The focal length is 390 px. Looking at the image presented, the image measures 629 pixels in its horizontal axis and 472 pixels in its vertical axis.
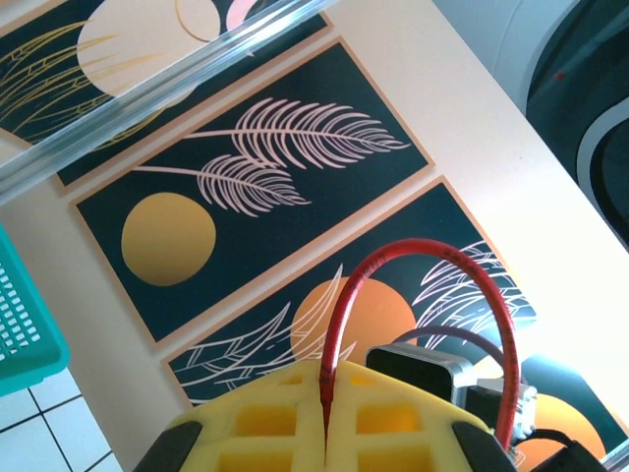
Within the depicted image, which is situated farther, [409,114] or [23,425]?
[409,114]

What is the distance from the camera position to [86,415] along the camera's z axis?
597 mm

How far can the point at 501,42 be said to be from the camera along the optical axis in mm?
1945

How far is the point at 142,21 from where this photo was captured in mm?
615

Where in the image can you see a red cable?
(432, 247)

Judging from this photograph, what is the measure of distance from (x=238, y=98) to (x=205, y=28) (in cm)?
13.3

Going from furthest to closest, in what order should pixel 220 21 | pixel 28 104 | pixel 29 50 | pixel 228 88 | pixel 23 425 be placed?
pixel 228 88 > pixel 220 21 > pixel 28 104 > pixel 29 50 > pixel 23 425

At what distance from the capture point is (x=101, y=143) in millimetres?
751

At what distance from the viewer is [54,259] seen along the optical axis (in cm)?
72.3

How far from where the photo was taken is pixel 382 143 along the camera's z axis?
0.75m

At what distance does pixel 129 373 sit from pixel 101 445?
0.428ft

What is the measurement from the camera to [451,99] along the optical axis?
75.4 cm

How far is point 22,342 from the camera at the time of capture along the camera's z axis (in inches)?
18.27

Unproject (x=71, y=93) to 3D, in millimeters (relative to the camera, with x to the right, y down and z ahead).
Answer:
(-414, -248, 661)

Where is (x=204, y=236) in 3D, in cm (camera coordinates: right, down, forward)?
(-20.2, -0.3, 73.1)

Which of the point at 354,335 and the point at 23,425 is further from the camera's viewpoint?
the point at 354,335

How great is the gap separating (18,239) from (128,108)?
322mm

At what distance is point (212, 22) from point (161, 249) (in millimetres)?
426
